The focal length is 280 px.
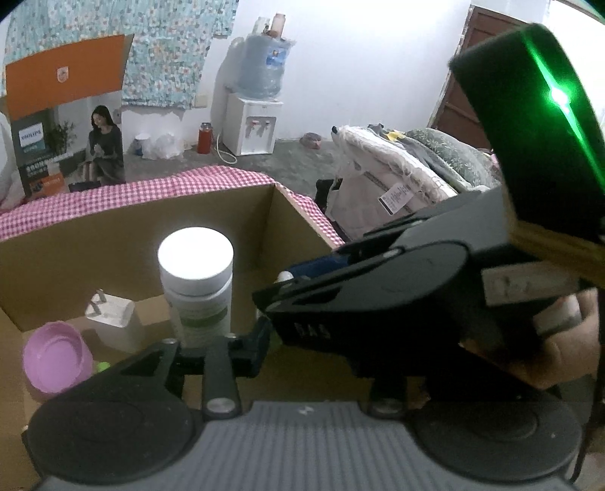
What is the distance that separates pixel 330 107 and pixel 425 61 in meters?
1.139

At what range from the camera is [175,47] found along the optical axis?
3.633ft

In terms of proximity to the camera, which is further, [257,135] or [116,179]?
[257,135]

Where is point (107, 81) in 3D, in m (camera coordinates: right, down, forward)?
(-0.646, -0.584, 0.620)

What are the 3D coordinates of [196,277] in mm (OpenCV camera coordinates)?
(-66, 12, 164)

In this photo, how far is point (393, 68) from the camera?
1.903 metres

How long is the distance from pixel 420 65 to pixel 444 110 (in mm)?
636

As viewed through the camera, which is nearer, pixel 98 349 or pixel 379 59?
pixel 98 349

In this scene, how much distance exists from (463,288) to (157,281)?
0.268m

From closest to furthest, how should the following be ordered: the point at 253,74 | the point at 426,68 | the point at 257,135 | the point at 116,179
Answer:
the point at 116,179 → the point at 253,74 → the point at 257,135 → the point at 426,68

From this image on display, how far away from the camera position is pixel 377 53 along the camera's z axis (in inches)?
68.35

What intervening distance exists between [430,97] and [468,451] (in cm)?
313.4

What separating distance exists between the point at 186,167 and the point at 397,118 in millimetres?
1976

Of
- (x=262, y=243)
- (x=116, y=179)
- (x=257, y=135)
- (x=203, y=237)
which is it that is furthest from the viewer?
(x=257, y=135)

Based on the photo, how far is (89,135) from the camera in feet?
2.324

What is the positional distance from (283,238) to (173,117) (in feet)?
5.285

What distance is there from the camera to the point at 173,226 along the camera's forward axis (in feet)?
0.744

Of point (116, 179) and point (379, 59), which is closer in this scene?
point (116, 179)

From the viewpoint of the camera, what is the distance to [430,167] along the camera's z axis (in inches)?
23.59

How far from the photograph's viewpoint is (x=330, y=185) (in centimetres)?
78.2

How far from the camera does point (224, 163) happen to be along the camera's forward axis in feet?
5.002

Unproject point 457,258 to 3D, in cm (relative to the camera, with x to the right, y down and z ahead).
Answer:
(4.0, 0.0, 6.6)

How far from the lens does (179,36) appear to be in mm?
1069
